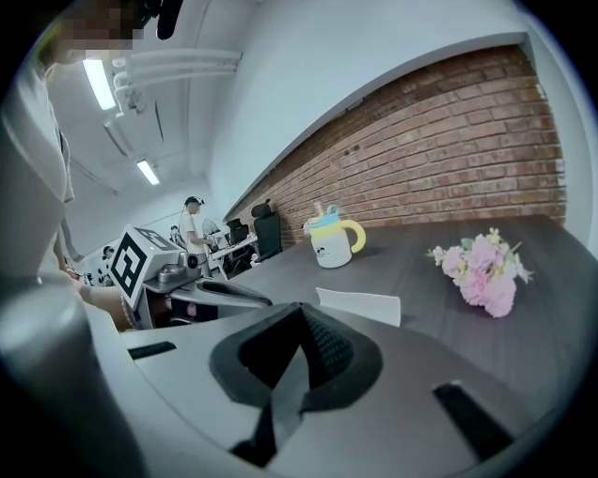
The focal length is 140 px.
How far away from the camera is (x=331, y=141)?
791mm

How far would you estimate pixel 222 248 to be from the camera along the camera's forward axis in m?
2.051

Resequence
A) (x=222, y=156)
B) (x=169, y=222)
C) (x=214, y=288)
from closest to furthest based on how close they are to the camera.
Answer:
(x=214, y=288) → (x=222, y=156) → (x=169, y=222)

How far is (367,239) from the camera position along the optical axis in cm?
56.5

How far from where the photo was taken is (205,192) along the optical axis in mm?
4045

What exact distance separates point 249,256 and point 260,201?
76.2cm

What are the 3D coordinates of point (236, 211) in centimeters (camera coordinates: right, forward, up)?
(-138.5, 297.4, 60.1)

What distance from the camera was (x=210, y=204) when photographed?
4161 mm

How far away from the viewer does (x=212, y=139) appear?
2.179 meters

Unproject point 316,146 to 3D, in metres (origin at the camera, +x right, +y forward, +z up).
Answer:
(0.121, 0.889, 0.655)

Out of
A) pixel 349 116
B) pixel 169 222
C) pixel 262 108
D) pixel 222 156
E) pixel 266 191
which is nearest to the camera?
pixel 349 116

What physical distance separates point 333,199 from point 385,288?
814 millimetres

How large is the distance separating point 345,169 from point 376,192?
24.2 cm

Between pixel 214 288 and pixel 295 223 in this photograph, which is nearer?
pixel 214 288

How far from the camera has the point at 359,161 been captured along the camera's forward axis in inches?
28.53

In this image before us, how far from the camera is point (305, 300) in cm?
33.7

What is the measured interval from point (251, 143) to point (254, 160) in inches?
7.05

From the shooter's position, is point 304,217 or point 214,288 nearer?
point 214,288

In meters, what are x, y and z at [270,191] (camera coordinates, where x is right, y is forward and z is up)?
(-0.332, 1.579, 0.554)

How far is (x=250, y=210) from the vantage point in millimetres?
2294

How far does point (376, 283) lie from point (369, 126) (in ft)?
2.562

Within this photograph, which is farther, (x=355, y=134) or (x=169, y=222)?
(x=169, y=222)

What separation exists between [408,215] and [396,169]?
0.248 metres
